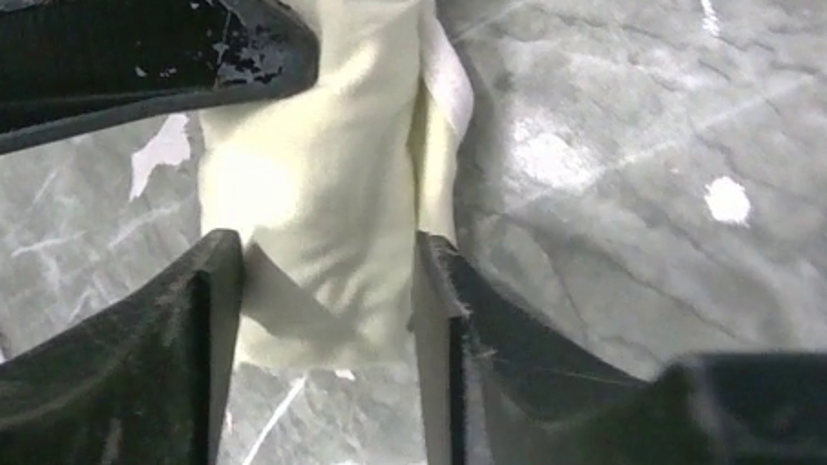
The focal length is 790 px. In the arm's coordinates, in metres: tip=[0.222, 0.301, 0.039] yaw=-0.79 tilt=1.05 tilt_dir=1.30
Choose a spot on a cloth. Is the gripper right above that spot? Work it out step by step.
Cloth: pixel (331, 163)
Spot straight below the gripper: (328, 250)
Error right in the image ≈ 0.005 m
Error up in the image ≈ 0.016 m
Image right, in the arm's axes = (cos(yaw), sin(yaw)) = (cos(-0.79), sin(-0.79)) = (0.704, -0.710)
Image up, in the arm's axes = (-sin(yaw), cos(yaw)) = (0.710, 0.704)
Move = error right × image right + error up × image up = 0.005 × (0.704, -0.710) + 0.016 × (0.710, 0.704) = (0.015, 0.008) m
New position = tip + move = (0.222, 0.301) + (0.015, 0.008) = (0.237, 0.309) m
Distance to move = √(0.015² + 0.008²) = 0.017 m
Lined up (within 0.02 m)? 0.017 < 0.02, so yes
